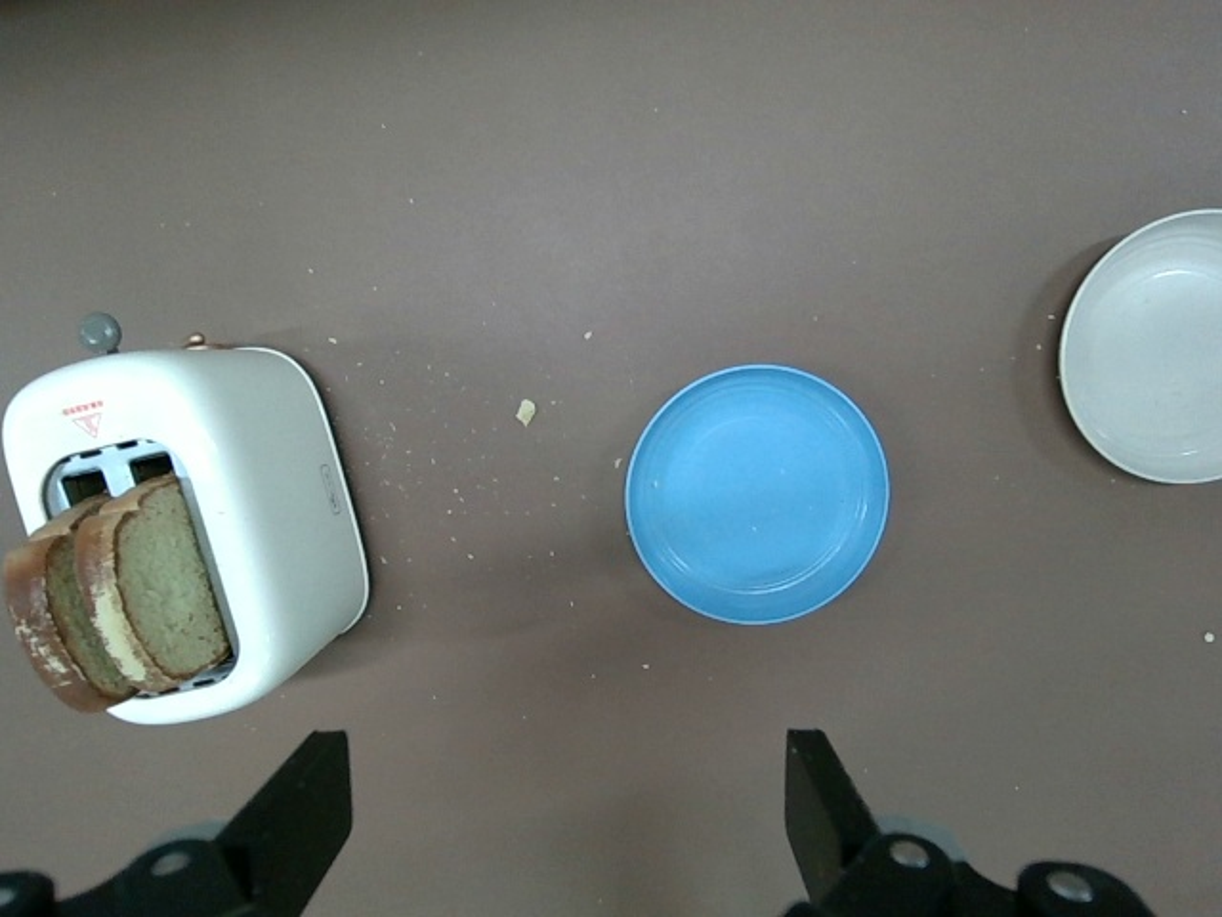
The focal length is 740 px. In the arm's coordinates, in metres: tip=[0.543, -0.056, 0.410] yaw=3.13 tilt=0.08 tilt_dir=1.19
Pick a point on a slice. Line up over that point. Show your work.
Slice: at (155, 612)
Where the gripper would land: (620, 457)
Offset right in the image ≈ -0.240 m
Offset up in the image ≈ -0.048 m
Image right, in the arm's axes = (cos(yaw), sin(yaw)) = (cos(3.13), sin(3.13)) = (-1.000, 0.012)
Image up, in the arm's axes = (-sin(yaw), cos(yaw)) = (-0.012, -1.000)
Move = offset right · image right + offset up · image up = -0.240 · (-1.000, 0.012) + (-0.048) · (-0.012, -1.000) = (0.241, 0.045) m
Goal = tip + move = (0.543, -0.056) + (0.241, 0.045) = (0.784, -0.011) m
Length of the move = √(0.241² + 0.045²) = 0.245 m
Already lined up (within 0.02 m)? 0.245 ≥ 0.02, so no
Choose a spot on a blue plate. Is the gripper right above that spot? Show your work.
Blue plate: at (757, 491)
Where the gripper would land: (620, 457)
Offset right in the image ≈ 0.105 m
Offset up in the image ≈ -0.028 m
Image right, in the arm's axes = (cos(yaw), sin(yaw)) = (cos(3.13), sin(3.13)) = (-1.000, 0.012)
Image up, in the arm's axes = (-sin(yaw), cos(yaw)) = (-0.012, -1.000)
Move = offset right · image right + offset up · image up = 0.105 · (-1.000, 0.012) + (-0.028) · (-0.012, -1.000) = (-0.105, 0.029) m
Goal = tip + move = (0.543, -0.056) + (-0.105, 0.029) = (0.438, -0.027) m
Length of the move = √((-0.105)² + 0.029²) = 0.109 m
Lined up (within 0.02 m)? 0.109 ≥ 0.02, so no
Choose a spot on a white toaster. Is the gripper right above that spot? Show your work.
White toaster: at (231, 419)
Where the gripper would land: (620, 457)
Offset right in the image ≈ -0.227 m
Offset up in the image ≈ 0.047 m
Image right, in the arm's axes = (cos(yaw), sin(yaw)) = (cos(3.13), sin(3.13)) = (-1.000, 0.012)
Image up, in the arm's axes = (-sin(yaw), cos(yaw)) = (-0.012, -1.000)
Move = offset right · image right + offset up · image up = -0.227 · (-1.000, 0.012) + 0.047 · (-0.012, -1.000) = (0.226, -0.050) m
Goal = tip + move = (0.543, -0.056) + (0.226, -0.050) = (0.769, -0.106) m
Length of the move = √(0.226² + (-0.050)²) = 0.231 m
Lined up (within 0.02 m)? 0.231 ≥ 0.02, so no
